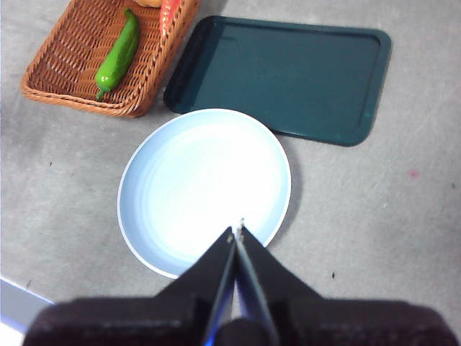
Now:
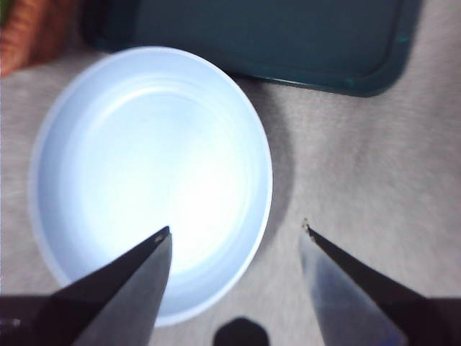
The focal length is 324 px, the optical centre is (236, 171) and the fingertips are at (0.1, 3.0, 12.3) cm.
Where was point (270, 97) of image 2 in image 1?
[288, 144]
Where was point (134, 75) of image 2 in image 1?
[199, 125]
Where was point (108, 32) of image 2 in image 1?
[183, 101]
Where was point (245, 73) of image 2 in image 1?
[272, 128]
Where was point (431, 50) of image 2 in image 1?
[386, 122]
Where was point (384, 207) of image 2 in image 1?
[360, 210]
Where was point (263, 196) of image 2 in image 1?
[284, 197]
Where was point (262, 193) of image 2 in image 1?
[283, 194]
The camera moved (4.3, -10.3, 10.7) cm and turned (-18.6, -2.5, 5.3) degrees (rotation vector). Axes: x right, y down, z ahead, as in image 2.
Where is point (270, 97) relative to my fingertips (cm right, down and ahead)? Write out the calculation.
Match in image 1: (288, 144)
Lens distortion: small
Corrected for the turn = (288, 144) rotated by (18.6, 2.5, -5.3) degrees = (300, 24)
Disparity in y = 24 − 97 = -73 px
Pixels from centre = 24 − 171 = -147 px
Depth = (focal length × move down − pixels from centre × move ahead) / disparity = (324 × (-10.3) − (-147) × 10.7) / (-73) = (-3337.2 − (-1572.9)) / (-73) = -1764.3 / (-73) = 24.2 cm
Right of the camera = (x − centre x) × depth / focal length = (270 − 236) × 24.2 / 324 = 2.5 cm
Down from the camera = (y − centre y) × depth / focal length = (97 − 171) × 24.2 / 324 = -5.5 cm
Offset = (right, down, depth) − fingertips = (2.5, -5.5, 24.2) − (0.1, 3.0, 12.3) = (2.4, -8.5, 11.9) cm
If I closed now, would that point be between the fingertips? no
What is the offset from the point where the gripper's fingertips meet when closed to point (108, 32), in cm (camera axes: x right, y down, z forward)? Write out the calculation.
Match in image 1: (183, 101)
Lens distortion: small
Corrected for the turn = (183, 101) rotated by (18.6, 2.5, -5.3) degrees = (179, -15)
Disparity in x = 179 − 108 = 71 px
Pixels from centre = 179 − 236 = -57 px
Depth = (focal length × move right − pixels from centre × move ahead) / disparity = (324 × 4.3 − (-57) × 10.7) / 71 = (1393.2 − (-609.9)) / 71 = 2003.1 / 71 = 28.2 cm
Right of the camera ≈ -11.0 cm
Down from the camera ≈ -12.0 cm
Offset = (right, down, depth) − fingertips = (-11.0, -12.0, 28.2) − (0.1, 3.0, 12.3) = (-11.1, -15.0, 15.9) cm
If I closed now, would that point be between the fingertips? no
